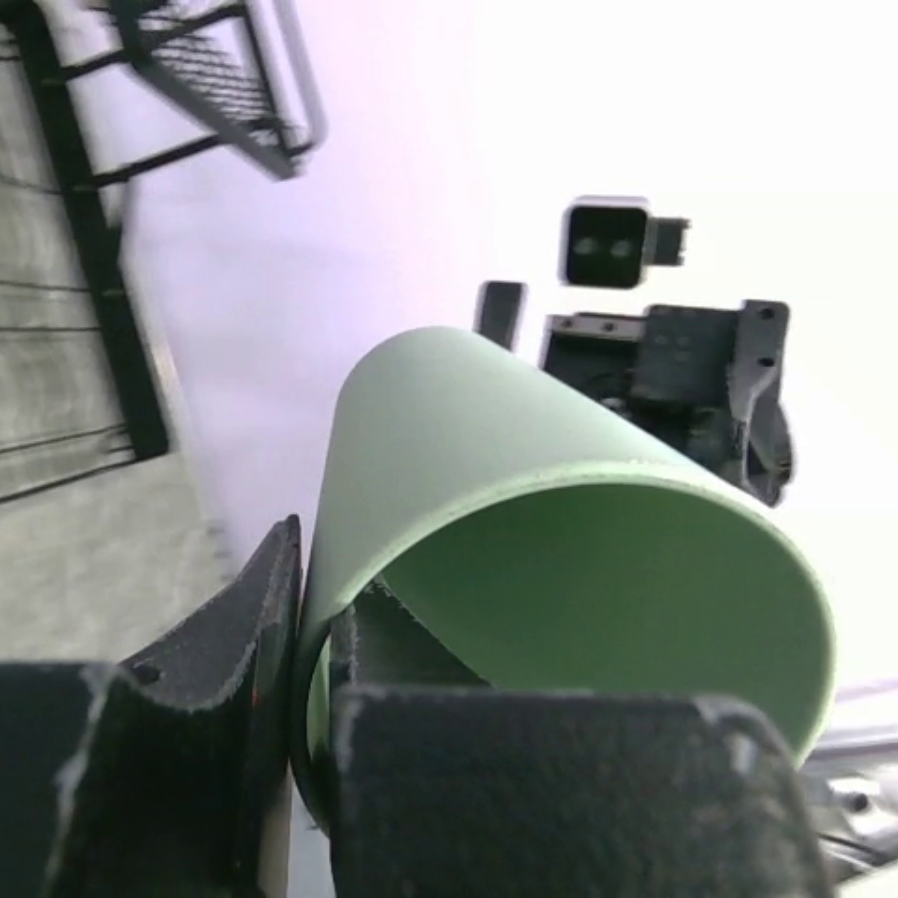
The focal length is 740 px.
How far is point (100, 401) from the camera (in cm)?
67.1
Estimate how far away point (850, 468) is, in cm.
77.6
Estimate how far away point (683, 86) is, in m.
0.74
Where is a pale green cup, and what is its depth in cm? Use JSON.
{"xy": [556, 543], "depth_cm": 17.6}
